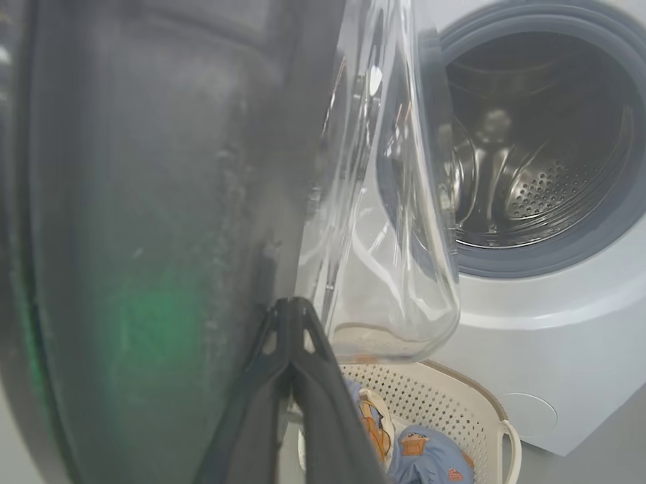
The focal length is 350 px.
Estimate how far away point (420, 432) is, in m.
0.55
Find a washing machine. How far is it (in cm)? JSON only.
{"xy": [599, 175], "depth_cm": 39.4}
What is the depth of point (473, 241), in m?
0.51
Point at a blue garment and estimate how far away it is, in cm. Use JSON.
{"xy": [430, 470], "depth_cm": 48.5}
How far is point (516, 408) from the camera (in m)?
0.56
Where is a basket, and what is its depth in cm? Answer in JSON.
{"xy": [439, 400], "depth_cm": 57.3}
